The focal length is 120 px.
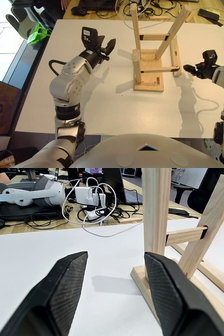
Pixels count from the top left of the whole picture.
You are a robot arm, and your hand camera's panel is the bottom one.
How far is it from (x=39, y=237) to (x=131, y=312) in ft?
1.19

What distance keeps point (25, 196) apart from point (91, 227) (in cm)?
27.0

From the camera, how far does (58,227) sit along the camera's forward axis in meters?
0.46

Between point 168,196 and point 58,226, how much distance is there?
1.415 ft

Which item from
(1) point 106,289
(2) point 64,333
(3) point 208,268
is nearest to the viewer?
(2) point 64,333

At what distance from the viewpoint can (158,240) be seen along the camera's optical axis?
0.17 metres

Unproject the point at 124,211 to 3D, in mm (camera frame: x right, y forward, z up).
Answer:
(72, 665, 230)

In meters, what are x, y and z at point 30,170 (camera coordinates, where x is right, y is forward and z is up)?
(-0.655, 0.973, 0.658)

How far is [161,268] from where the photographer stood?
6.8 cm

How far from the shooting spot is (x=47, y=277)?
62mm

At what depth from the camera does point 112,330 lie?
0.20 meters

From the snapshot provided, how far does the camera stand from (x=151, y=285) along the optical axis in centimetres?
8.4

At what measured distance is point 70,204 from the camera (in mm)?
646

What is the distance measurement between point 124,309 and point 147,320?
0.04 meters

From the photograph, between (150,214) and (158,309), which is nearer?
(158,309)

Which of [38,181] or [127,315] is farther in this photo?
[38,181]

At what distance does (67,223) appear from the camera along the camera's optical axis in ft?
1.62
